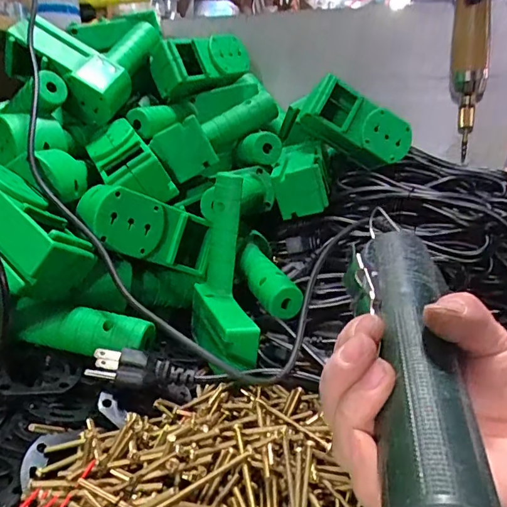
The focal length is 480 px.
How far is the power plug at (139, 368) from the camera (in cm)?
31.9
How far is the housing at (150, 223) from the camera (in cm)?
41.1
